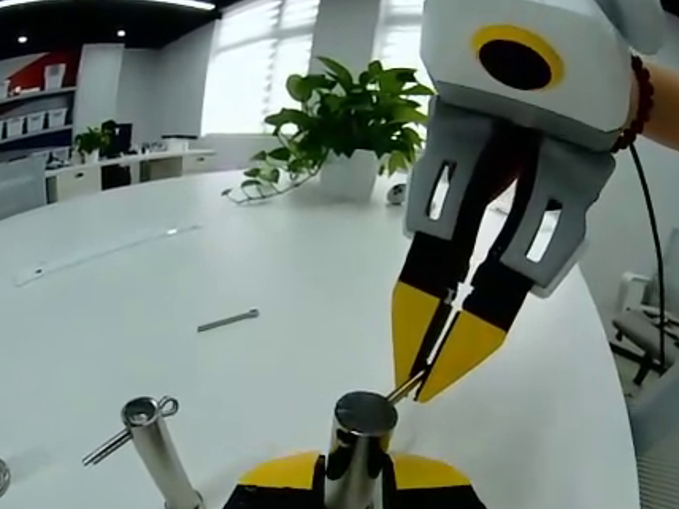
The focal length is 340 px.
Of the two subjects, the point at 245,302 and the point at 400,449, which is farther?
the point at 245,302

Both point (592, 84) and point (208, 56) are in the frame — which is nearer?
point (592, 84)

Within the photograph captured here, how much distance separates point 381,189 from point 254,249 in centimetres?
74.4

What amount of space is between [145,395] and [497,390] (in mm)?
230

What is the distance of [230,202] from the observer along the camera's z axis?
68.1 centimetres

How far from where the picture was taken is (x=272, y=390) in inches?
7.23

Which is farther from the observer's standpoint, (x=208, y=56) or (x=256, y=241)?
(x=208, y=56)

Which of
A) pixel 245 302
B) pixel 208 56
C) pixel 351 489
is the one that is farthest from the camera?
pixel 208 56

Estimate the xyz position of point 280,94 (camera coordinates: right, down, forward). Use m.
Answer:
(-0.605, -1.665, 3.153)

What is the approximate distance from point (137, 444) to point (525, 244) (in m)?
0.15

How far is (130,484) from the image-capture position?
0.345 ft

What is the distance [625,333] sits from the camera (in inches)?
41.62

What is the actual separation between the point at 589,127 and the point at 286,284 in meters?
0.28

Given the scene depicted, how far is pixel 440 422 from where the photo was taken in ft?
0.56

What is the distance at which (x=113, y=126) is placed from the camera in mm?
2892

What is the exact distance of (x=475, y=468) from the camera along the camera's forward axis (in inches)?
5.46

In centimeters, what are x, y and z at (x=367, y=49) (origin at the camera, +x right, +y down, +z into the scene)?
(21.5, -174.2, 245.6)

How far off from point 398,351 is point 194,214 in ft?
1.72

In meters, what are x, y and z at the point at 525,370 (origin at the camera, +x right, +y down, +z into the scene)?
(0.149, 0.088, 0.227)

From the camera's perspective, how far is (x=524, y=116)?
0.11 metres

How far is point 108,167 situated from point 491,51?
396.6cm

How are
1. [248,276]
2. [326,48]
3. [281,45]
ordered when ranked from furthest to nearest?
1. [281,45]
2. [326,48]
3. [248,276]

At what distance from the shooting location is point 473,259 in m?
0.49
